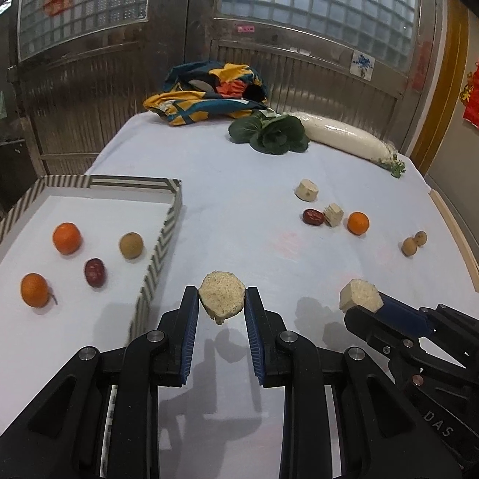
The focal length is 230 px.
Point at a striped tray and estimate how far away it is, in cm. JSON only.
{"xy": [131, 183], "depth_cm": 26.1}
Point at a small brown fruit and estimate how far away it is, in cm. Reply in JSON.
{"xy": [131, 243], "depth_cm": 20.6}
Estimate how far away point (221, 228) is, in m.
0.26
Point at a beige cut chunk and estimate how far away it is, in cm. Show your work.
Position in the image: (221, 293)
Opposite edges: (208, 274), (236, 314)
Size in pixels = sqrt((236 - 208)^2 + (314 - 274)^2) = 49 px
Physical size: about 2.7 cm
Distance from the camera = focal length * physical size / size in pixels = 230 * 2.7 / 49 = 12.7 cm
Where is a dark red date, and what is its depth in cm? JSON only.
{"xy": [311, 217], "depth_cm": 26.9}
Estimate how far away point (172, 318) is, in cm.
9.3
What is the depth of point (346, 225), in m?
0.28
